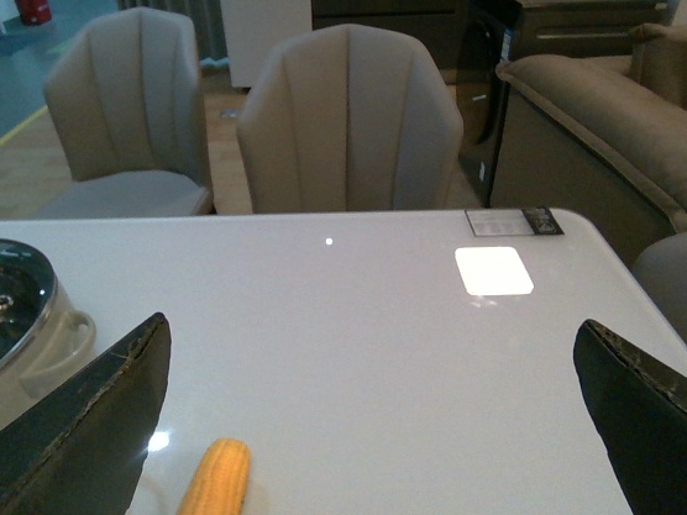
Question: Does the corn lie left or right of the jaws? Answer in a sentence.
Answer: To bring the tool in line with the corn, nudge it left.

Question: Looking down the gripper's axis, how far ahead of the tips is the corn? No need to be exact. Answer in a sentence.
Answer: Along the gripper's pointing direction, the corn lies ahead of the fingertips by 6 inches.

Question: Seen from my wrist camera, is the corn above or below my line, and how far? No need to be exact. Answer in a sentence.
Answer: In the gripper frame, the vertical correction needed to align with the corn is 12 inches down.

